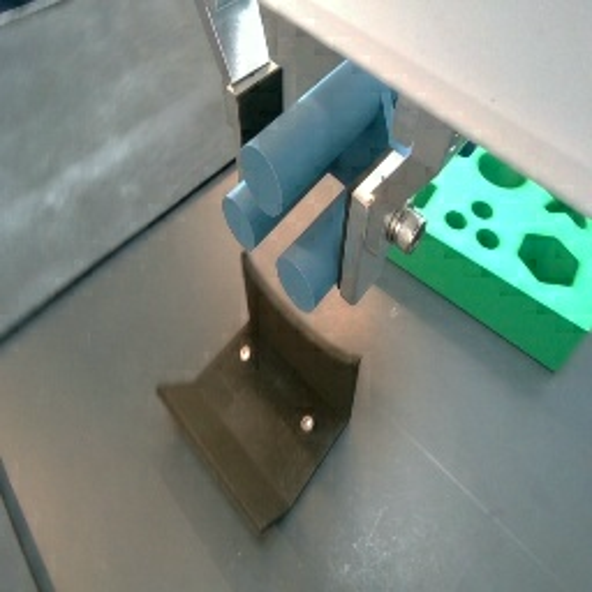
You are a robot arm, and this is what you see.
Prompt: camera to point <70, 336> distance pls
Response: 358mm

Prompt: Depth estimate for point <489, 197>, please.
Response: 368mm

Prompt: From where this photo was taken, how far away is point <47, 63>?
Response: 389mm

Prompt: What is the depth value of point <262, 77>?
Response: 139mm

